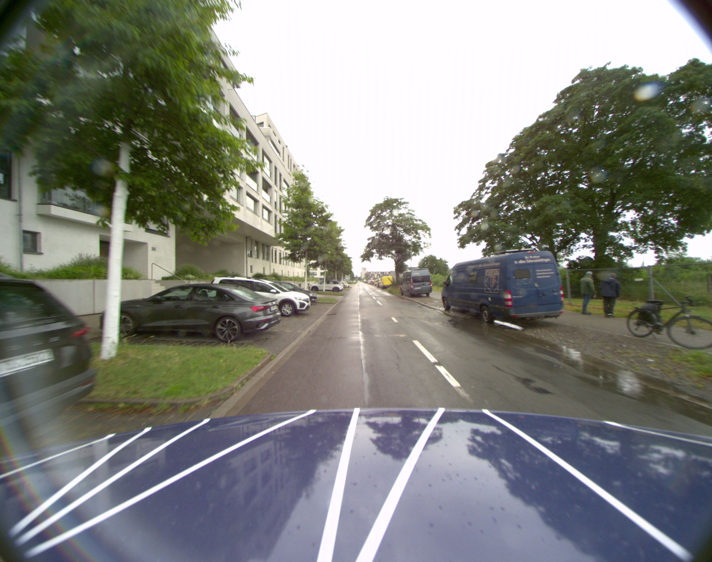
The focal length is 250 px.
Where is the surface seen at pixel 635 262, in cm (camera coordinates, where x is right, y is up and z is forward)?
(1848, 144, 1663)

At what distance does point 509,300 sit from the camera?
8.24 m

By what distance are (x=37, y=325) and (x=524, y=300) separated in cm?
1022

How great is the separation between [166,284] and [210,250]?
1536 centimetres

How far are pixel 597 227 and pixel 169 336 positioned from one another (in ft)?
75.4

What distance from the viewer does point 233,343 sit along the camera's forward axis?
6.14 meters

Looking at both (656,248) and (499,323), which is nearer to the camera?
(499,323)

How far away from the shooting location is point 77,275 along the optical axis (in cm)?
915

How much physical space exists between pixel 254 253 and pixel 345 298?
13878mm

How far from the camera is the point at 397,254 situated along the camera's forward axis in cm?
3616

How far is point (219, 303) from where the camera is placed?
20.7 feet

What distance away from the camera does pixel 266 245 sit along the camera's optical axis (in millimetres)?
35120

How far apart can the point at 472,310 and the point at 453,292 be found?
2.12m

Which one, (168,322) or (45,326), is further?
(168,322)

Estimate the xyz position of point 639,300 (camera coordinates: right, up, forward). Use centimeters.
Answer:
(1850, -109, 1643)

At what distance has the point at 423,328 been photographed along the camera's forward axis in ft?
30.1

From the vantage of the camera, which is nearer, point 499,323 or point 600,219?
point 499,323

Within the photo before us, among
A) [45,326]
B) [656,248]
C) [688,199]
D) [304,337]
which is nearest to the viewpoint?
[45,326]

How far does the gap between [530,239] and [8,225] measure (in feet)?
100

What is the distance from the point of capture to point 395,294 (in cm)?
3104

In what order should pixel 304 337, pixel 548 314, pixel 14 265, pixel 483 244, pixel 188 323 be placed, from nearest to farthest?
pixel 188 323, pixel 304 337, pixel 548 314, pixel 14 265, pixel 483 244

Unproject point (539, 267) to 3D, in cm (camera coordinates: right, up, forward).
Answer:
(600, 53, 825)

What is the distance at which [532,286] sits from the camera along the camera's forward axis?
8.13 m
